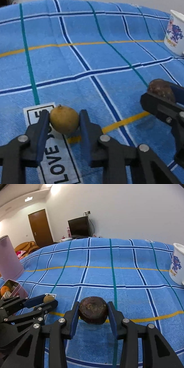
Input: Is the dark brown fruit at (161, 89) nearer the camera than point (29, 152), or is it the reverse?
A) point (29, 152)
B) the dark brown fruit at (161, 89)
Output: A
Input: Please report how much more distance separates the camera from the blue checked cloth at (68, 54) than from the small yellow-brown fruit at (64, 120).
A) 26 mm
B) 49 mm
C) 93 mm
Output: C
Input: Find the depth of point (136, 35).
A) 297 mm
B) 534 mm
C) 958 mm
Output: A
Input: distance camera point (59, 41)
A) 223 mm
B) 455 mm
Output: A
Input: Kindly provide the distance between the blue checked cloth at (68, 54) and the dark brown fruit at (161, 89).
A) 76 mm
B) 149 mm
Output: B
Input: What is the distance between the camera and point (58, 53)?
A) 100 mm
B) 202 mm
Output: B
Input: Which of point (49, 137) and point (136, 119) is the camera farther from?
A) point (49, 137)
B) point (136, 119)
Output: B
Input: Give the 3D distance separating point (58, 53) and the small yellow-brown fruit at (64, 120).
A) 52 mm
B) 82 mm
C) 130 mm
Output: C
